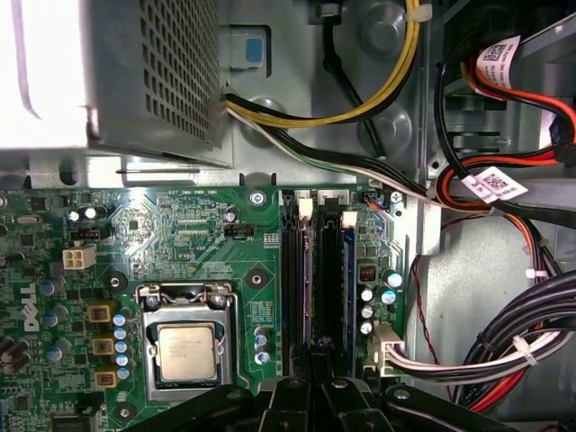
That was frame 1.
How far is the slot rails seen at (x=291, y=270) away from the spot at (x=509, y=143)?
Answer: Approx. 13.8 cm.
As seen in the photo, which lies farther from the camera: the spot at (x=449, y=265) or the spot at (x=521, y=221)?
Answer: The spot at (x=449, y=265).
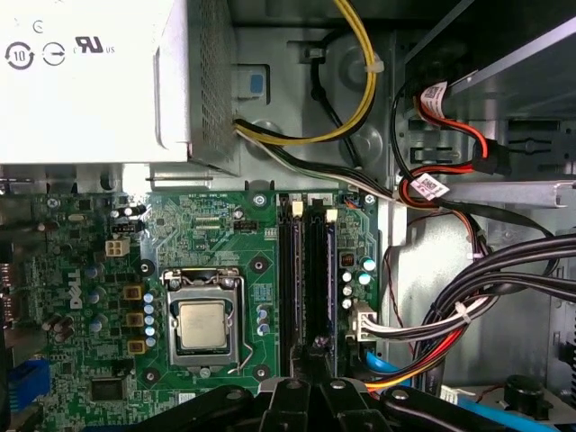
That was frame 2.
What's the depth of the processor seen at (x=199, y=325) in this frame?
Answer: Approx. 23.5 cm.
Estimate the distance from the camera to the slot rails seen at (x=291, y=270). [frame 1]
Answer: Approx. 18.8 cm.
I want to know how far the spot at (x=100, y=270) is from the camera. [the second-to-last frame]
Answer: Approx. 18.8 cm.
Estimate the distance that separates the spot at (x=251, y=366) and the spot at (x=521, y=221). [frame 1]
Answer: Approx. 15.6 cm.
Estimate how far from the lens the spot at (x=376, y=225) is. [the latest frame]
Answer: Approx. 24.1 cm.
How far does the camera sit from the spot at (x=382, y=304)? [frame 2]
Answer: Approx. 25.6 cm.
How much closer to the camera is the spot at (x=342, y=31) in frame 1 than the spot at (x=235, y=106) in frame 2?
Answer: 2.9 cm.
